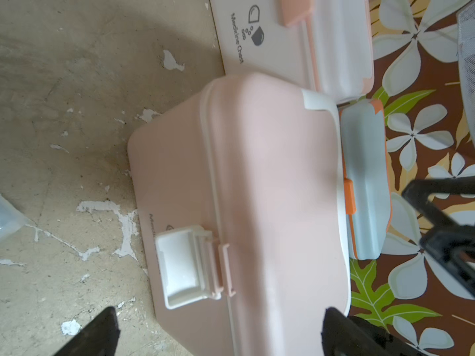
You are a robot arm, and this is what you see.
Question: which way to nudge the arm for the blue-and-orange kit at (364, 178), left or right
A) left
B) right
Answer: B

Question: How far back from the lens is the blue-and-orange kit at (364, 178)?
A) 162 millimeters
B) 89 millimeters
C) 544 millimeters
D) 297 millimeters
Answer: D

